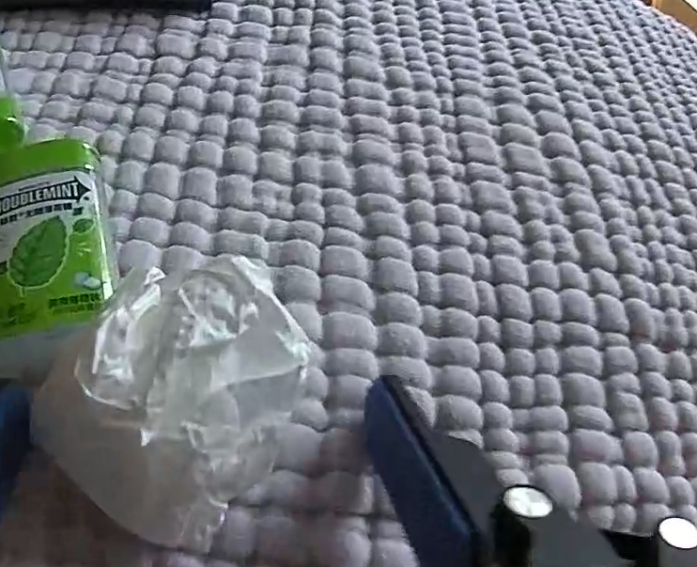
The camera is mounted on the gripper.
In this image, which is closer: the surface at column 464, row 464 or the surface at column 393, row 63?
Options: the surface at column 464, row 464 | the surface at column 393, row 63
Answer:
the surface at column 464, row 464
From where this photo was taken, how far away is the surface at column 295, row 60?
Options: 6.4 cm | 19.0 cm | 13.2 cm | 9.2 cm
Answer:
19.0 cm
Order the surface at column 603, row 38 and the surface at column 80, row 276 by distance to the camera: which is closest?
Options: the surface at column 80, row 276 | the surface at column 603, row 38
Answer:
the surface at column 80, row 276
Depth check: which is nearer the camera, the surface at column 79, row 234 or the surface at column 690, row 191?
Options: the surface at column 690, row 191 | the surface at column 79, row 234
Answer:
the surface at column 79, row 234
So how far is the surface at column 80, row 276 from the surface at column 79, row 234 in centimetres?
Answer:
1.2 cm
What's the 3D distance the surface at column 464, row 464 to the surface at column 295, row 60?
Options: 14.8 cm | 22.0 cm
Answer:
14.8 cm
